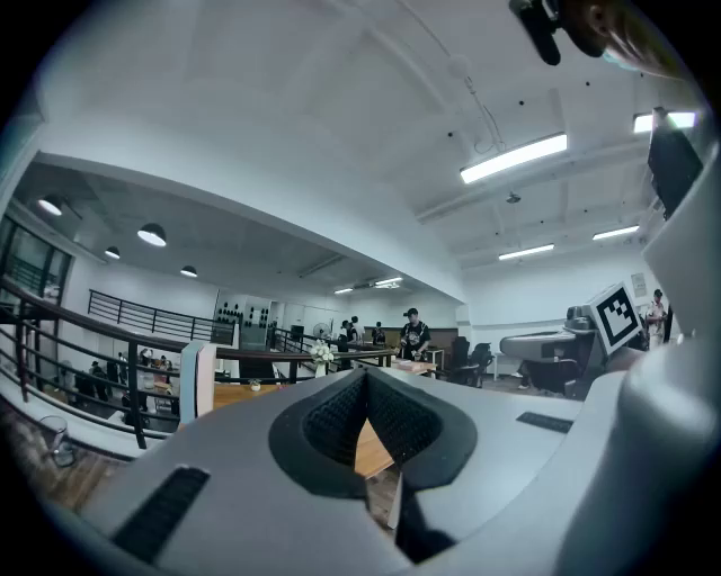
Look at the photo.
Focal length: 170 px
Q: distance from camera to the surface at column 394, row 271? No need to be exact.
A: about 2.5 meters
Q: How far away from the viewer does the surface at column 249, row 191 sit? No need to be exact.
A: about 1.2 meters
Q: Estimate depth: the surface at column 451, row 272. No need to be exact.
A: about 4.0 meters
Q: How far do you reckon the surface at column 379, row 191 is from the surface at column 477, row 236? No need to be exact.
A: about 2.7 meters
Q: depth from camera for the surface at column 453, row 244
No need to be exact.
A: about 4.0 meters
